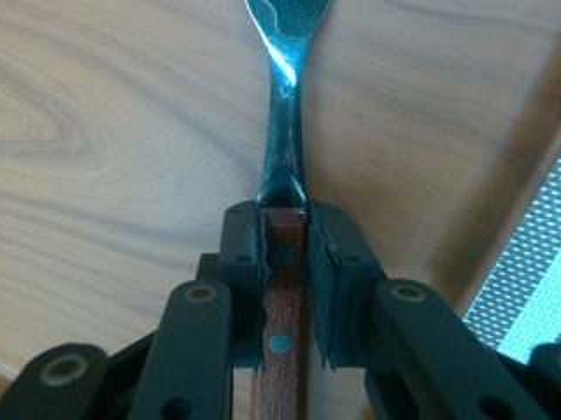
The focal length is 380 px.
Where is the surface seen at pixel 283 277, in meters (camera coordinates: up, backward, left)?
(-0.016, -0.091, 0.000)

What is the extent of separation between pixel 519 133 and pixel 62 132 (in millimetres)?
133

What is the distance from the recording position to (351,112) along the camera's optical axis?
0.103 m

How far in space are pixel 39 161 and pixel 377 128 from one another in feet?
0.366

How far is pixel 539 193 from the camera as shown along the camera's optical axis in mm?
102

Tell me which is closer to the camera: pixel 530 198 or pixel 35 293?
pixel 530 198

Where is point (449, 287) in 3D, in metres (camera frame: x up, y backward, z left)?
(-0.022, -0.111, -0.047)

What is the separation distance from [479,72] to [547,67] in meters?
0.014

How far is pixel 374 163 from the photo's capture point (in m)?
0.105

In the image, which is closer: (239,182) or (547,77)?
(547,77)

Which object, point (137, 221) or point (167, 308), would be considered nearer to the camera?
point (167, 308)

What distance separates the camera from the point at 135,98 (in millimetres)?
114

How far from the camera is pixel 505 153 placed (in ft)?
0.321

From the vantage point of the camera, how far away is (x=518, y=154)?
0.318ft

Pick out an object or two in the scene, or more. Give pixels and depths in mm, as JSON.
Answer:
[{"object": "fork", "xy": [283, 158], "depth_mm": 90}]

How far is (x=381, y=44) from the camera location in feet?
0.320

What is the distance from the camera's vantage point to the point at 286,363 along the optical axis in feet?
0.315

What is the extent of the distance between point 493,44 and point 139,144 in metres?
0.099
